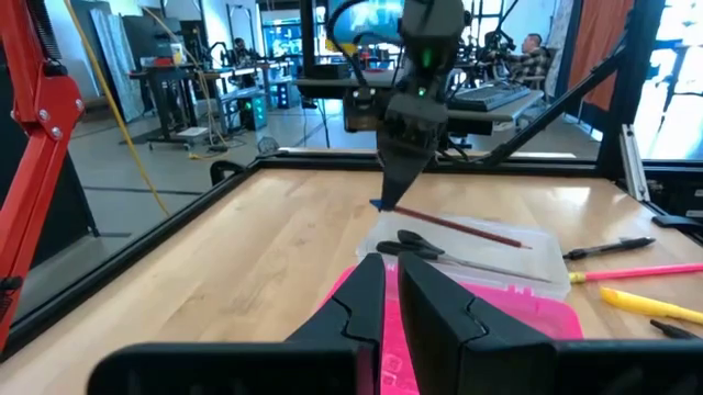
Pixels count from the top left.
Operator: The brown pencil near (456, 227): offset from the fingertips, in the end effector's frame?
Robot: right by 129 millimetres / down by 146 millimetres / forward by 352 millimetres
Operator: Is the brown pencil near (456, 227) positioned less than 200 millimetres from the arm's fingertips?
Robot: no
